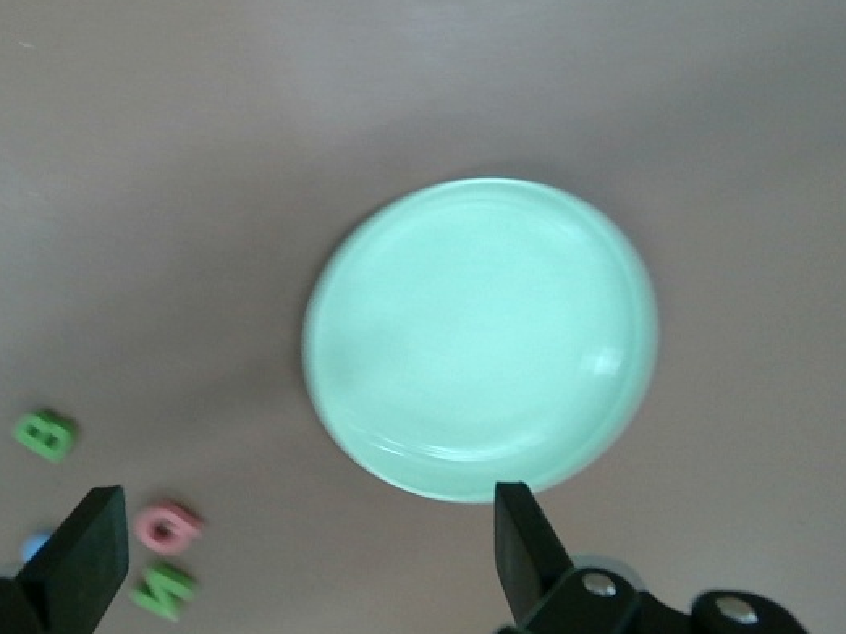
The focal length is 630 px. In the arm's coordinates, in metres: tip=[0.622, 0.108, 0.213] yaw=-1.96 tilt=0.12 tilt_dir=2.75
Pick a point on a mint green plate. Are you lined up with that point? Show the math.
Mint green plate: pixel (479, 350)
Going straight down, the gripper lands at: (328, 297)
Gap right in the image ≈ 0.091 m
Gap up in the image ≈ -0.042 m
Image right, in the arm's axes = (cos(yaw), sin(yaw)) = (cos(-1.96), sin(-1.96)) = (-0.379, -0.925)
Image up, in the arm's axes = (-sin(yaw), cos(yaw)) = (0.925, -0.379)
Move = gap right × image right + gap up × image up = 0.091 × (-0.379, -0.925) + (-0.042) × (0.925, -0.379) = (-0.073, -0.068) m
Target = tip + move = (0.622, 0.108) + (-0.073, -0.068) = (0.549, 0.040) m
Distance to move = √((-0.073)² + (-0.068)²) = 0.100 m
Lined up (within 0.02 m)? 0.100 ≥ 0.02, so no
